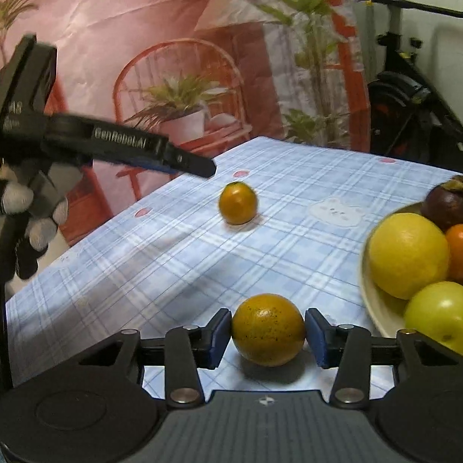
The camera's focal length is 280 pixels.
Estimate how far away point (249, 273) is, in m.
0.237
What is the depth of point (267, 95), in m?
0.831
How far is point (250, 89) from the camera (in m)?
0.800
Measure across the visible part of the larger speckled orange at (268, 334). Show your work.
True size ≈ 3.7 cm
Opposite edges: (268, 293), (268, 367)
Size in the image = 367 − 293 = 74 px
